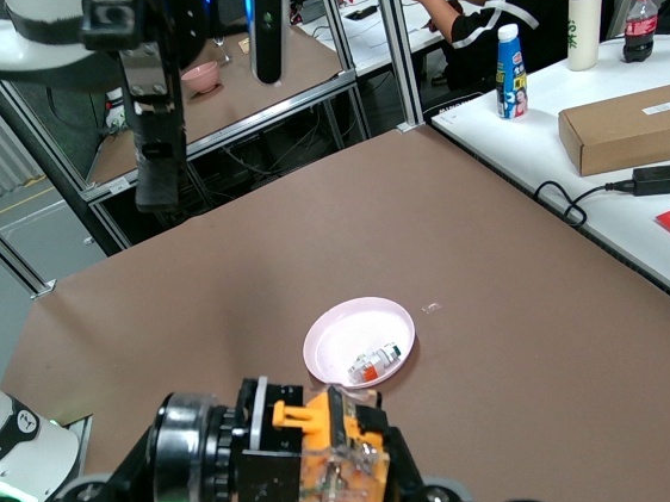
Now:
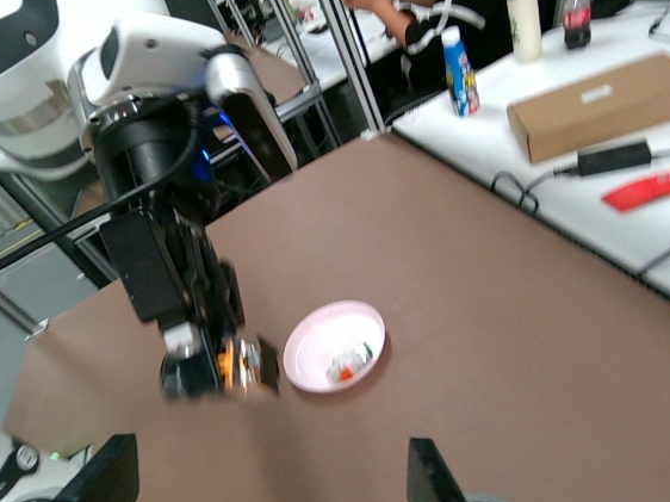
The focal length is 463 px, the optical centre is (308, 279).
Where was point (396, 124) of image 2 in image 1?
[435, 119]
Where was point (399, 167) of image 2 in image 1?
[437, 164]
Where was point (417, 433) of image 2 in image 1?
[442, 442]
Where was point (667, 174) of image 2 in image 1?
out of view
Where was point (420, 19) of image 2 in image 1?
[468, 15]
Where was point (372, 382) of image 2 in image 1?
[397, 384]
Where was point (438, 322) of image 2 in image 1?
[471, 330]
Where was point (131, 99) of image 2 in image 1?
moved
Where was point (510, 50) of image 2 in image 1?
[564, 57]
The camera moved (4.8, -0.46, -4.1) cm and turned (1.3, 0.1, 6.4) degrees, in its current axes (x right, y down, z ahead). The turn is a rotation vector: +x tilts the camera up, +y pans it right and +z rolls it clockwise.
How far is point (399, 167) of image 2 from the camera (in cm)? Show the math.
Same point in image 1: (437, 164)
Lens distortion: small
Without the rotation = (437, 164) rotated by (-1.3, -0.1, -6.4) degrees = (422, 162)
Disparity in x = 422 - 399 = 23 px
Pixels from centre = 422 - 308 = 114 px
Depth = (focal length × move right - pixels from centre × move ahead) / disparity = (463 × 4.8 - 114 × (-4.1)) / 23 = (2222.4 - (-467.4)) / 23 = 2689.8 / 23 = 116.9 cm
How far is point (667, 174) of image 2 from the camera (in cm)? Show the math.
Same point in image 1: out of view, so can't triangulate
Estimated depth ≈ 76.1 cm
